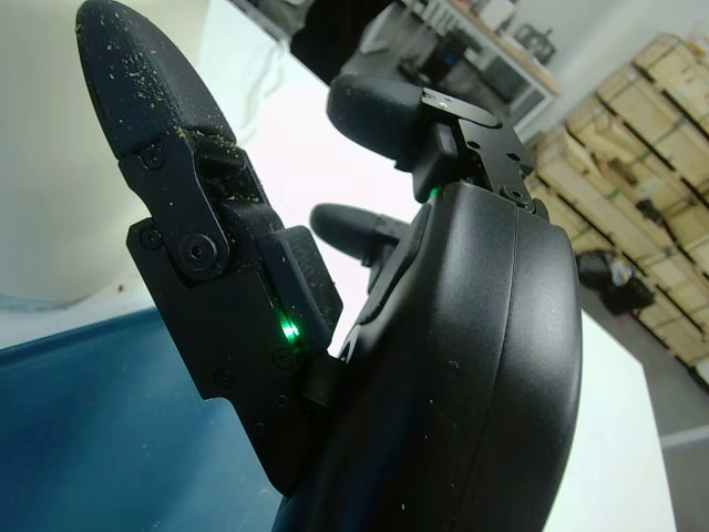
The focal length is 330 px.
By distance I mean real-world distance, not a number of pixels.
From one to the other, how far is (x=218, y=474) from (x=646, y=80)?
3224 millimetres

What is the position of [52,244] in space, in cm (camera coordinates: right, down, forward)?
(-13.3, -0.8, 15.0)

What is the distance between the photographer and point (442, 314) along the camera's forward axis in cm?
6.3

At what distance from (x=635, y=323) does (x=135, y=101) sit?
369.0cm

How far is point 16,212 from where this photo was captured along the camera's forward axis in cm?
13.1

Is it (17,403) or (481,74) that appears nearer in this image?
(17,403)

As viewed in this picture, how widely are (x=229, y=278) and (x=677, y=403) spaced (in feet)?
11.40

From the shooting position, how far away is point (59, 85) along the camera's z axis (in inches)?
4.47

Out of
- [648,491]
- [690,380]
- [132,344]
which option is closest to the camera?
[132,344]

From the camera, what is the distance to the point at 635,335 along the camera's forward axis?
261.8 cm

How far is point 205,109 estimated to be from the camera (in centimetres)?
7.7

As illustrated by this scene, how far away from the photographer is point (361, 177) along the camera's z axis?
40.8 centimetres

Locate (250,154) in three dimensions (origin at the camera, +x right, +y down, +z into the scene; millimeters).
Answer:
(-94, -107, 333)

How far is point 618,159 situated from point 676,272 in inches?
36.81

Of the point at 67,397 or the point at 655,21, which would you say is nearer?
the point at 67,397

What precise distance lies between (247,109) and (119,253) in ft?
0.81

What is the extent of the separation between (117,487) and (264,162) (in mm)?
277

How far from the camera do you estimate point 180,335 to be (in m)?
0.07

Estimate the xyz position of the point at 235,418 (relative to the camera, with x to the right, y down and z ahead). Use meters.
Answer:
(-0.063, 0.089, 0.191)

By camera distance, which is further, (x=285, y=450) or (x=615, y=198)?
(x=615, y=198)

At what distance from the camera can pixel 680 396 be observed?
95.81 inches

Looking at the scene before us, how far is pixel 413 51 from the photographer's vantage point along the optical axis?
2906mm

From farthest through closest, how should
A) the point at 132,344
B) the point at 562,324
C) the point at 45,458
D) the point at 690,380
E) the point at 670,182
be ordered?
the point at 690,380 → the point at 670,182 → the point at 132,344 → the point at 45,458 → the point at 562,324
